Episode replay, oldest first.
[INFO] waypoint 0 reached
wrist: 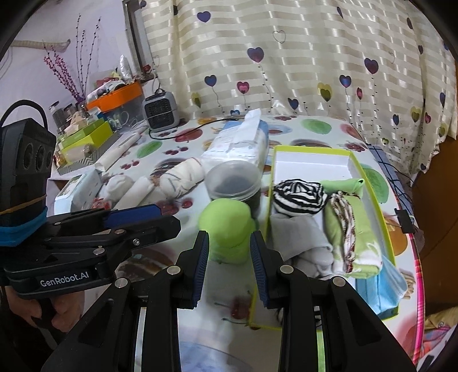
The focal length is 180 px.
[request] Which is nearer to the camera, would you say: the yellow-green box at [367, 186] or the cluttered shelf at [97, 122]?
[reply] The yellow-green box.
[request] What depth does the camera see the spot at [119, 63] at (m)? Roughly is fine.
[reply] 0.57 metres.
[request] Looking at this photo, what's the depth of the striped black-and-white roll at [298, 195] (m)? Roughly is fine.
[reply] 0.19 metres.
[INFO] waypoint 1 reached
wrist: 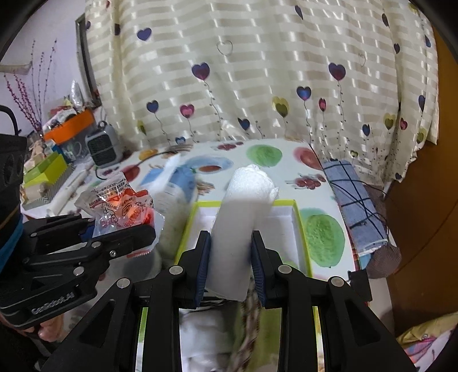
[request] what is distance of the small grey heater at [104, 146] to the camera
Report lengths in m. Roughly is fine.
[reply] 0.44 metres.
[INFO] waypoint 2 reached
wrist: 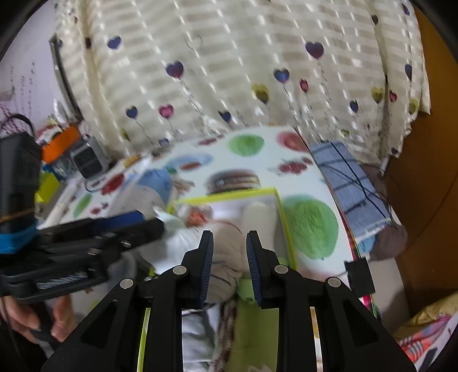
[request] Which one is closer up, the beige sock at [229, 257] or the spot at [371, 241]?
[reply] The beige sock at [229, 257].
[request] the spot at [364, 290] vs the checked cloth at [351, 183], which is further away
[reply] The checked cloth at [351, 183].
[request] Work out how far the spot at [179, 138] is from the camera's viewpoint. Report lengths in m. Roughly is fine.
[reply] 0.57 metres.
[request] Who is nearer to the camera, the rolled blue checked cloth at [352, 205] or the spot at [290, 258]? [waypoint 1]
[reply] The spot at [290, 258].
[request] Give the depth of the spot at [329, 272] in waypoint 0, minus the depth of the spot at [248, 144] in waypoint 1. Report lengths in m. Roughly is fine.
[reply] -0.33 metres.
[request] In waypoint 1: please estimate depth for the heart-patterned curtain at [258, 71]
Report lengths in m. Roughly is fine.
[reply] 0.44 metres.
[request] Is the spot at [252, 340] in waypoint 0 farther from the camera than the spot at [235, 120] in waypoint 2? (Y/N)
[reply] N.
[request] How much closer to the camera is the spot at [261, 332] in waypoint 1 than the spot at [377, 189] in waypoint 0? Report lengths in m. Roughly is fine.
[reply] 0.11 metres.
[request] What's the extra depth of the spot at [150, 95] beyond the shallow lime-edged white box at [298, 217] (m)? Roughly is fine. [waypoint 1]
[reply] 0.27 metres.
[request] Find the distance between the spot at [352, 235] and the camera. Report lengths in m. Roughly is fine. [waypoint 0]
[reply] 0.13 metres.
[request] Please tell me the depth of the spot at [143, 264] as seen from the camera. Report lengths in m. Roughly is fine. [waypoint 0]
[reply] 0.20 metres.
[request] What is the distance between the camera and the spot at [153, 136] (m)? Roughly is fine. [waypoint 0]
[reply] 0.55 metres.
